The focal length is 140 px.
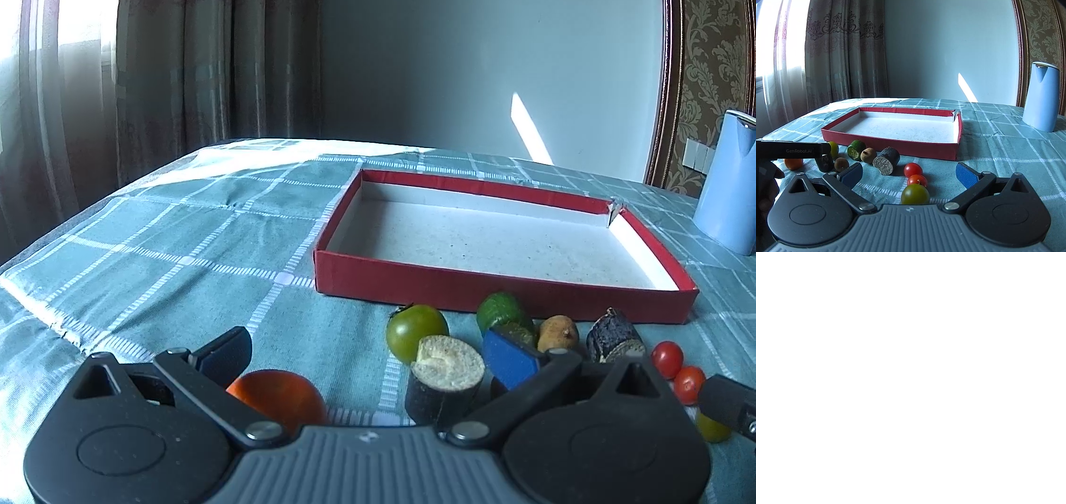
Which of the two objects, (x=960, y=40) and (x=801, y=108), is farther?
(x=960, y=40)

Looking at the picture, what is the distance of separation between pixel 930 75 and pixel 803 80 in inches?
40.09

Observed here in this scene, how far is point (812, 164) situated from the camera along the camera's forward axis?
23.7 cm

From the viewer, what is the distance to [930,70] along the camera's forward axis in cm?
117.4

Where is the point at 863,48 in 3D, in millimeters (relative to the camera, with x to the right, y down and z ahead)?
(-422, -741, 1144)

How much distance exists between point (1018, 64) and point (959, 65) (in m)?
0.474

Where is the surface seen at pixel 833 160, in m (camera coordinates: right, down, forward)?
(-0.149, 0.061, 0.253)

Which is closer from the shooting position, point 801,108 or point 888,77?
point 801,108

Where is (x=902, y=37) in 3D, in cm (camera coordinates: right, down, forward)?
(-6.5, -86.3, 117.5)

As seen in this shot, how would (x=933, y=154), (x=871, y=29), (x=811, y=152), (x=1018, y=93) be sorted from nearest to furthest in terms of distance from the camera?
(x=811, y=152) < (x=933, y=154) < (x=1018, y=93) < (x=871, y=29)

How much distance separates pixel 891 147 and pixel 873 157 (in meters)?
0.037

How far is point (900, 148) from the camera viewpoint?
0.849 feet

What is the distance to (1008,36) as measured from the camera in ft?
2.347

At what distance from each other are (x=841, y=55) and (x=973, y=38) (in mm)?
1014

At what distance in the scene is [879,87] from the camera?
1.424 m

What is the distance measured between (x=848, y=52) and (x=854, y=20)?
28.9cm

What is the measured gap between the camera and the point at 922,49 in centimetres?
113.1

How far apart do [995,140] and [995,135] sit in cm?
2.8

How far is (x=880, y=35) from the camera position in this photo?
1.231m

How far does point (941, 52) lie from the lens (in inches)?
41.91

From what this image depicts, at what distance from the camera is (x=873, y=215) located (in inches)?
1.98

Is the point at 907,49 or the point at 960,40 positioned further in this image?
the point at 907,49

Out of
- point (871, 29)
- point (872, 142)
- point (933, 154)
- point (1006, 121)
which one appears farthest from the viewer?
point (871, 29)
